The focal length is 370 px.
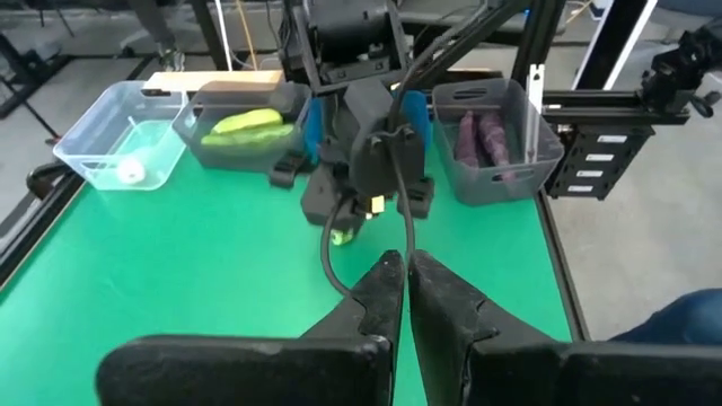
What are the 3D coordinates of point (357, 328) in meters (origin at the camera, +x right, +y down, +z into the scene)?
(-0.001, 0.021, 0.062)

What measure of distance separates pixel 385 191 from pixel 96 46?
11.014 ft

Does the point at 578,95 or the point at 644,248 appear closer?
the point at 578,95

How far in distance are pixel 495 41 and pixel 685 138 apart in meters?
1.621

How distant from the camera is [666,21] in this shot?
5.811ft

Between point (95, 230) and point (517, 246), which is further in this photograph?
point (95, 230)

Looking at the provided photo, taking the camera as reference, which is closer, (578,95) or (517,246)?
(517,246)

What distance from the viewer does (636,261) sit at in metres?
1.345

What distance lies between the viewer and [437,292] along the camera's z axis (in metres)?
0.077

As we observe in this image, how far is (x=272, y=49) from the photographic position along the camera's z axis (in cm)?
238.9

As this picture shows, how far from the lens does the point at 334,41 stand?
0.911 ft

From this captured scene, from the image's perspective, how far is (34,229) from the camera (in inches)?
20.86

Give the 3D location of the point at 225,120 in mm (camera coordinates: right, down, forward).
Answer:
(-234, -146, 613)

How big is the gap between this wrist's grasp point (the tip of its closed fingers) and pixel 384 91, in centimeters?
19.9

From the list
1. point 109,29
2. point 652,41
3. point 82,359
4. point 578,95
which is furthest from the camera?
point 109,29

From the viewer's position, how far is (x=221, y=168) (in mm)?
600

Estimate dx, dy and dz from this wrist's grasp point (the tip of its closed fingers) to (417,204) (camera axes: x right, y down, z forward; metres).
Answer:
(0.045, -0.021, 0.266)

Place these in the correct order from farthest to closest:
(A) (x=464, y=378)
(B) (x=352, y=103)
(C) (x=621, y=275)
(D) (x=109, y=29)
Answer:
(D) (x=109, y=29) > (C) (x=621, y=275) > (B) (x=352, y=103) > (A) (x=464, y=378)

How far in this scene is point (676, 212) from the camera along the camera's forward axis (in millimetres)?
1477

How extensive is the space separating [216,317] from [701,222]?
71.61 inches

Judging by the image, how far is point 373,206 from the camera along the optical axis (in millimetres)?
334

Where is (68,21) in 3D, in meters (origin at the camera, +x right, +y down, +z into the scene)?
(-2.456, -1.533, 3.007)

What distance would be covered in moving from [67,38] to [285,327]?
11.667ft

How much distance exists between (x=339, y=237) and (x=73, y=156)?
15.89 inches

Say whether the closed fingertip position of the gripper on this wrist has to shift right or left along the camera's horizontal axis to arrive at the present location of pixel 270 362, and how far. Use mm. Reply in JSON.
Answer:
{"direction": "left", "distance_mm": 19}

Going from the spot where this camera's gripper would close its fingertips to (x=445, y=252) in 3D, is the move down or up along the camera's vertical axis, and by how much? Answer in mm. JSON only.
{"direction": "down", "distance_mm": 41}

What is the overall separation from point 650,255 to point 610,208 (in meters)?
0.237
